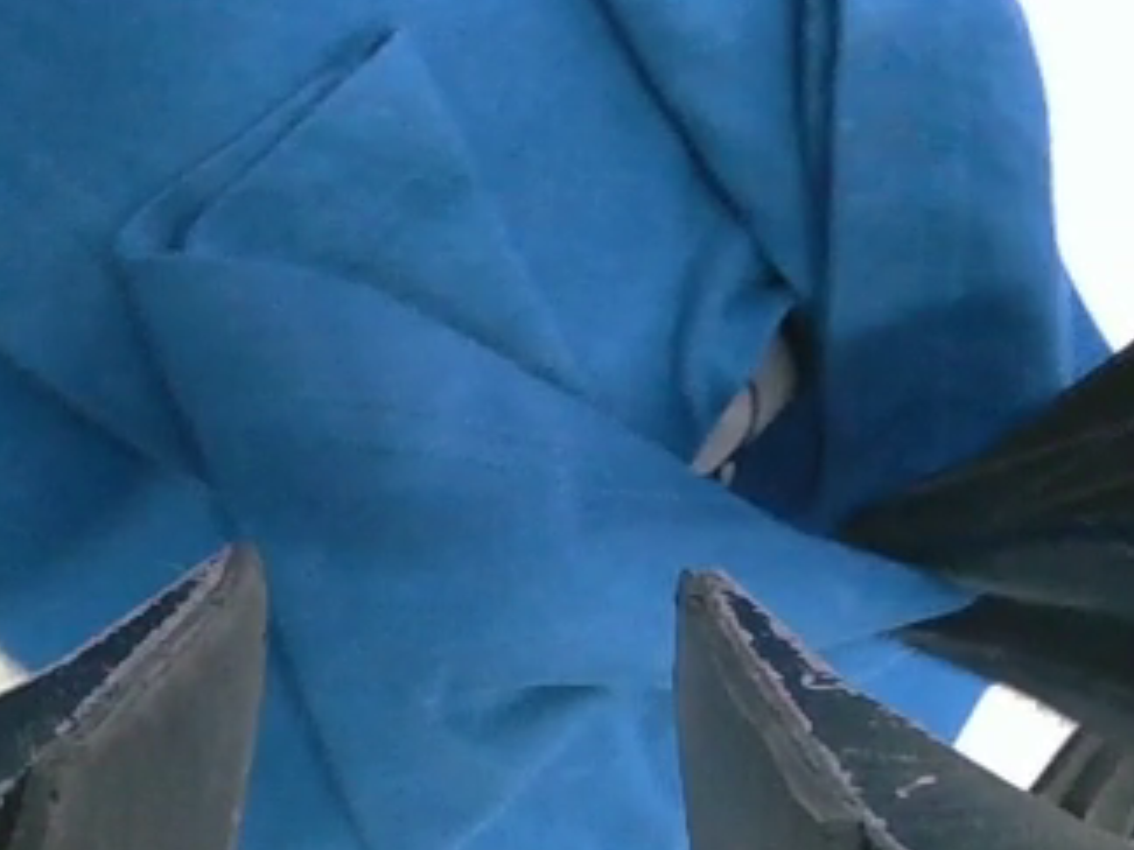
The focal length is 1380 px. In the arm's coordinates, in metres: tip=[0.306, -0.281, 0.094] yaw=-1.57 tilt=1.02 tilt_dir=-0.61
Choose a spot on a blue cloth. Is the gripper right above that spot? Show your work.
Blue cloth: at (180, 71)
Going straight down, the gripper lands at: (133, 503)
Error right in the picture: about 0.005 m
Error up in the picture: about 0.063 m
Picture right, in the arm's axes = (cos(yaw), sin(yaw)) = (cos(-1.57), sin(-1.57)) = (0.001, -1.000)
Picture up, in the arm's axes = (-sin(yaw), cos(yaw)) = (1.000, 0.001)
Move = error right * picture right + error up * picture up = 0.005 * (0.001, -1.000) + 0.063 * (1.000, 0.001) = (0.063, -0.005) m
Target = tip + move = (0.306, -0.281) + (0.063, -0.005) = (0.369, -0.286) m
Length of the move = sqrt(0.063^2 + (-0.005)^2) = 0.063 m
Lined up (within 0.02 m)? 0.063 >= 0.02, so no
